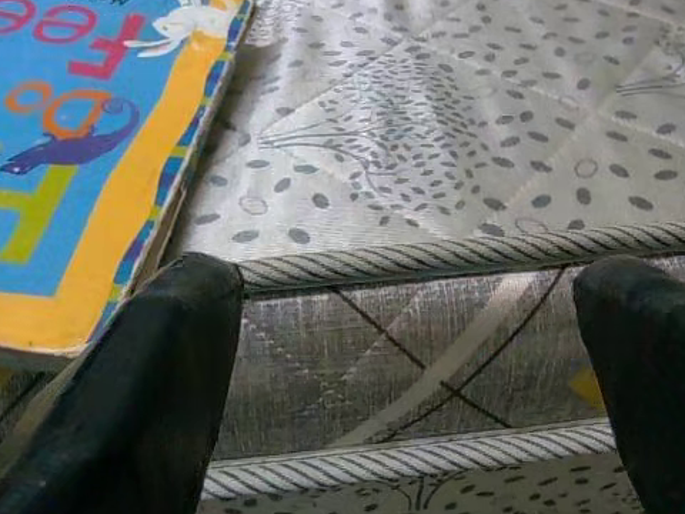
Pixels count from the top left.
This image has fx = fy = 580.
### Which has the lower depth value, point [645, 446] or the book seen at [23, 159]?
Point [645, 446].

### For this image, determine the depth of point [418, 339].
0.183 metres.

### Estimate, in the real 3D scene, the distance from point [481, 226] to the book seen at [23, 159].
0.151 metres.

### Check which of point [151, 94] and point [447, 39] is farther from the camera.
Point [447, 39].

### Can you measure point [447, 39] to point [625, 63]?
0.083 metres.

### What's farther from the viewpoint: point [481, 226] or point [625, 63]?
Point [625, 63].

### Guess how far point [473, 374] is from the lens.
0.189 metres.

